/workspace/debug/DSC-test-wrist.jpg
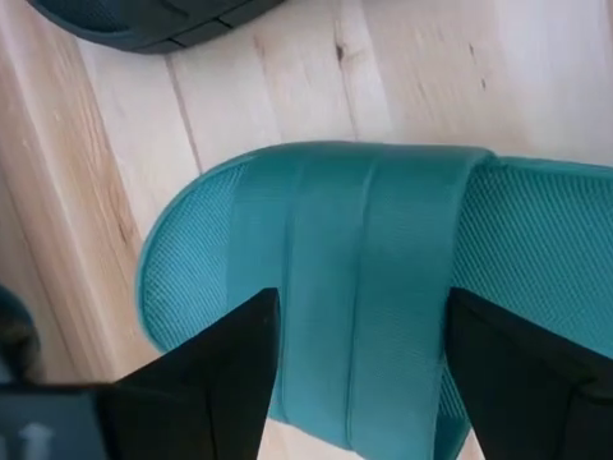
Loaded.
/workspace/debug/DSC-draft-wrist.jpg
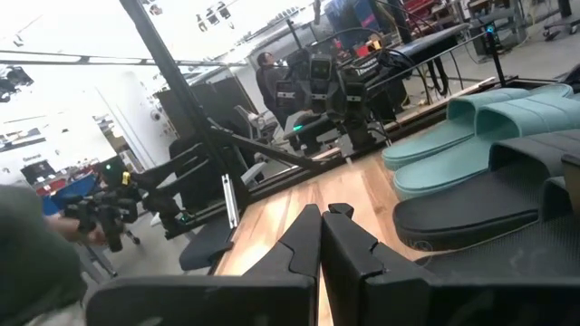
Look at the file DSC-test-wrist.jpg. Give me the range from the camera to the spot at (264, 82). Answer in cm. 17.2
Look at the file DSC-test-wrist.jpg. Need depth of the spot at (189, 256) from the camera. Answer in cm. 16.4
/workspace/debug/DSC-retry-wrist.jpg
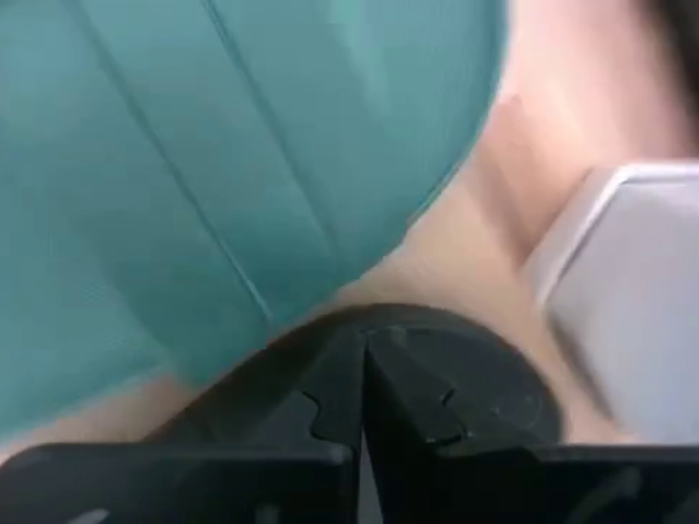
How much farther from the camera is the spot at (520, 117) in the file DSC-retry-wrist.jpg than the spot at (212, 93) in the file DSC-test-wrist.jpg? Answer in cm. 3.7
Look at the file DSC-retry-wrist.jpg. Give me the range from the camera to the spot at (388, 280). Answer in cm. 18.0
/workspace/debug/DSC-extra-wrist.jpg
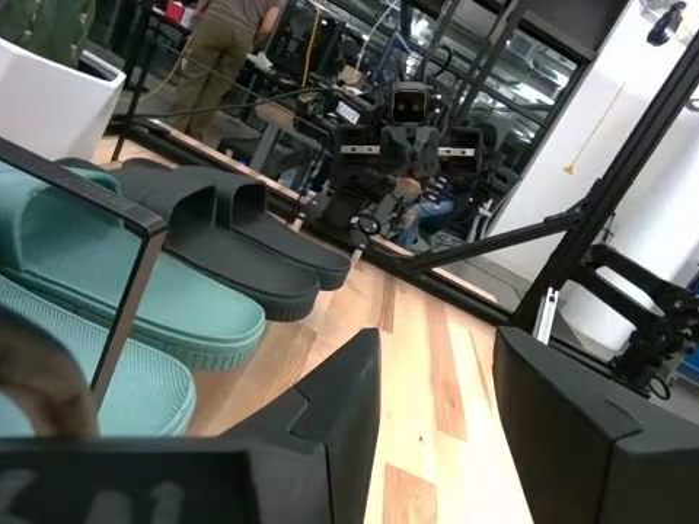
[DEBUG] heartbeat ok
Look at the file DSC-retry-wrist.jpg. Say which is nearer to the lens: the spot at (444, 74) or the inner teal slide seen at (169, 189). inner teal slide seen at (169, 189)
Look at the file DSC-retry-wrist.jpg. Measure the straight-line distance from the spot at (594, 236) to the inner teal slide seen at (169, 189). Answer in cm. 17.0
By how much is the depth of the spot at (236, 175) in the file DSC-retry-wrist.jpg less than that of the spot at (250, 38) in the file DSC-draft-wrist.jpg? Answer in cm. 393.7
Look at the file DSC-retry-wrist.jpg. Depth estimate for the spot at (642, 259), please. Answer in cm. 17.3
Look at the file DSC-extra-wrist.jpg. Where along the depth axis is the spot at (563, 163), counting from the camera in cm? 442.3
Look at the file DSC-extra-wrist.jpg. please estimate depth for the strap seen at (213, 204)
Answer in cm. 43.3
